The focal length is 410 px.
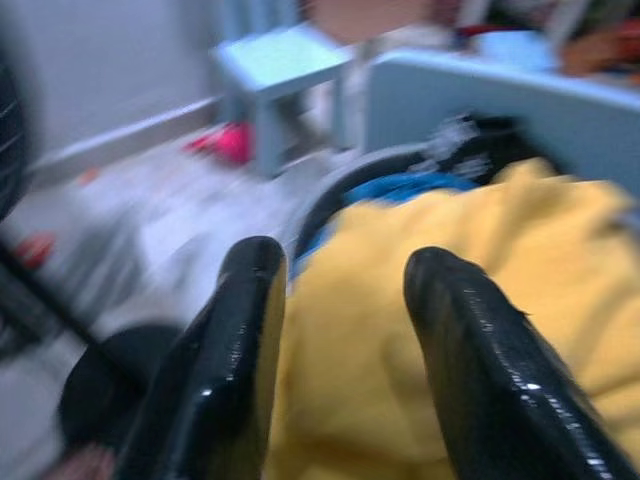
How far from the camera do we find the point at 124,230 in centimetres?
104.1

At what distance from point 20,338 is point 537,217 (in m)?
1.033

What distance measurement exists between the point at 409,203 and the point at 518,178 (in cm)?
7.2

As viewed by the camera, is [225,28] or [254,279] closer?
[254,279]

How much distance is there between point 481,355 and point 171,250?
1.042m

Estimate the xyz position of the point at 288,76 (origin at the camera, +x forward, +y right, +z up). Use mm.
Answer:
(1018, -85, 405)

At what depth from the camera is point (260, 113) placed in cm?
105.1

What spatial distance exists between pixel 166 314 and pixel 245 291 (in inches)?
36.65

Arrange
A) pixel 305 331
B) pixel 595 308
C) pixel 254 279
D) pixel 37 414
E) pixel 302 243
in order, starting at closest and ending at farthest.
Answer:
pixel 254 279 < pixel 305 331 < pixel 595 308 < pixel 302 243 < pixel 37 414

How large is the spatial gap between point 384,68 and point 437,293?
1.252ft

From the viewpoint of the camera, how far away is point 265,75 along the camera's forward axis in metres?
1.018

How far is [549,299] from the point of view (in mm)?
199

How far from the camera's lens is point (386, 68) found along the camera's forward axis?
415mm

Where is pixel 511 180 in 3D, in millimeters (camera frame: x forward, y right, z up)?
(251, 116, 36)

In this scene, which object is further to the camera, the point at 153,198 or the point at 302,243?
the point at 153,198

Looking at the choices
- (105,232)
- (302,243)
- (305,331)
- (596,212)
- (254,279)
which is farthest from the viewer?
(105,232)

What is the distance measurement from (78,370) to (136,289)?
8.13 inches

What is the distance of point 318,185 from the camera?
34.9 centimetres

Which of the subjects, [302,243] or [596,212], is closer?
[596,212]

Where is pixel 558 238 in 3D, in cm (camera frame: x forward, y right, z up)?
(22.5, 13.1, 0.0)

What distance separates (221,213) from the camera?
1.112m

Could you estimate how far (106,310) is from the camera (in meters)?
0.919

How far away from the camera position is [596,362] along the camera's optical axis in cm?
17.1
